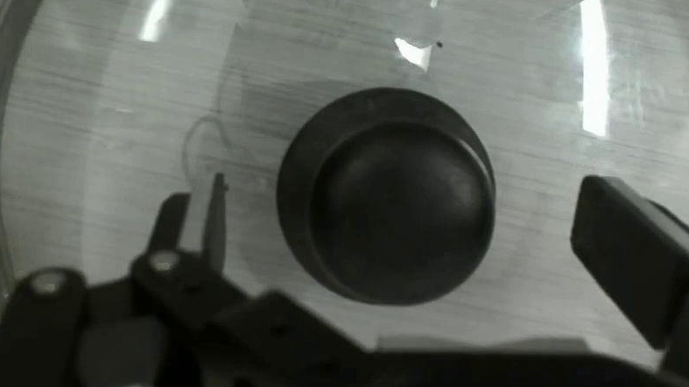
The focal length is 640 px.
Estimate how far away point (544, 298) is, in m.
0.218
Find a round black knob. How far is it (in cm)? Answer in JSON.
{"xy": [386, 172], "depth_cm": 16.5}
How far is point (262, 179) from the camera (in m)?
0.214
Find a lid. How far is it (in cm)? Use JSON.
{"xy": [383, 10], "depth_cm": 21.0}
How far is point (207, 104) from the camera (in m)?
0.212
